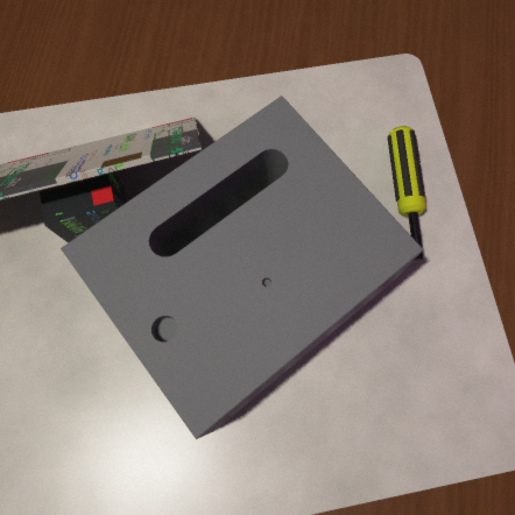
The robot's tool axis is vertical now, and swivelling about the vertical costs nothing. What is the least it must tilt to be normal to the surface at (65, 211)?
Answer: 0°.
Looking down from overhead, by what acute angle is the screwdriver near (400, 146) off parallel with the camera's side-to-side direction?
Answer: 87°.
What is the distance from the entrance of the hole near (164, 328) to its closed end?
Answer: 8 mm.
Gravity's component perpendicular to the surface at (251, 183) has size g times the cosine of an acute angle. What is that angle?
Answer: 90°.
